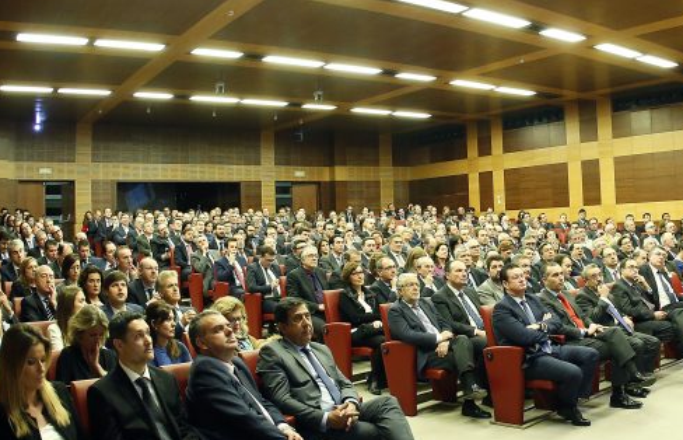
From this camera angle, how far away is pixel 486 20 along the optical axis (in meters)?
9.67

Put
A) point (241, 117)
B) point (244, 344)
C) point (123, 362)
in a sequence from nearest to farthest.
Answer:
point (123, 362) < point (244, 344) < point (241, 117)

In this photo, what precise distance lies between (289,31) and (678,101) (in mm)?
8809

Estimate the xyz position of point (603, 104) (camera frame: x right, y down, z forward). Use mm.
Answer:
(5851, -2569, 15587)

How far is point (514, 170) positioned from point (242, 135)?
6791mm

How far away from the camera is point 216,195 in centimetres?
1863

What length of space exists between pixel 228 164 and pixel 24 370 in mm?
16038

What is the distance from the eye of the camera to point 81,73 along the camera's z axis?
12.1 m

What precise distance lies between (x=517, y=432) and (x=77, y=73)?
33.3 feet

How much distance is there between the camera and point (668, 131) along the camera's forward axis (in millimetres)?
14499

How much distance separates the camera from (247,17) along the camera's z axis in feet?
30.7

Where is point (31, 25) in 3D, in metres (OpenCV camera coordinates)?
(-3.76, -2.38, 9.59)

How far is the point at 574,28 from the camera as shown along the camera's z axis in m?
10.1

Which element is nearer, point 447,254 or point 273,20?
point 447,254

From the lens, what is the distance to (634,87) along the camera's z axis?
14.6m

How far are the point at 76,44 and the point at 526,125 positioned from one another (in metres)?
10.5

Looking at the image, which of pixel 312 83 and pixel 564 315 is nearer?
pixel 564 315

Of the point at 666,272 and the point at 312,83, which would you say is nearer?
the point at 666,272

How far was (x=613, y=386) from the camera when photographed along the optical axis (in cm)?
463

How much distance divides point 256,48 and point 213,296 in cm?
478

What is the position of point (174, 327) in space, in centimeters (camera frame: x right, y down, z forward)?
(-83, 55, 383)

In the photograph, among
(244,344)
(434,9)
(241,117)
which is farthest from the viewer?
(241,117)

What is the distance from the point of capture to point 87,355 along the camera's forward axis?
10.2 ft
